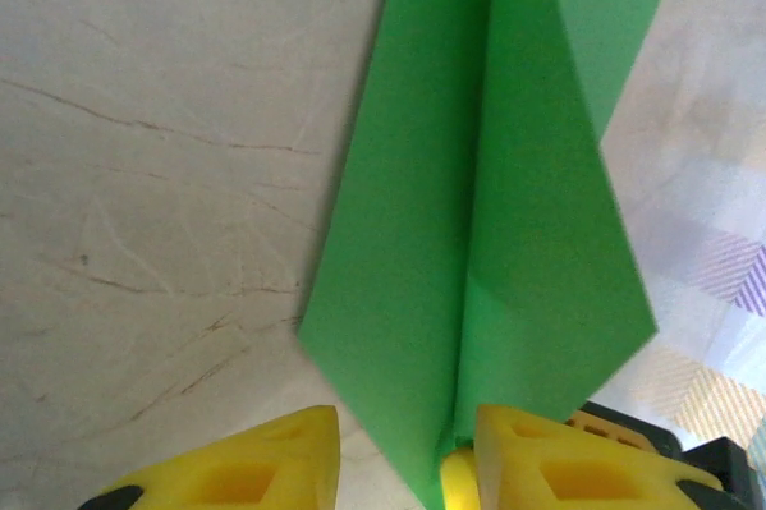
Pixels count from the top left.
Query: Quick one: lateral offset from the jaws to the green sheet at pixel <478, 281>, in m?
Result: right by 0.019 m
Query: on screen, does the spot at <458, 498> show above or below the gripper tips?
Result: below
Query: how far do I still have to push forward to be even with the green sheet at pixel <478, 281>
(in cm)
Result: roughly 4.2 cm
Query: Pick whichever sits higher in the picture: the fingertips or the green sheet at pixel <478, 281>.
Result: the green sheet at pixel <478, 281>
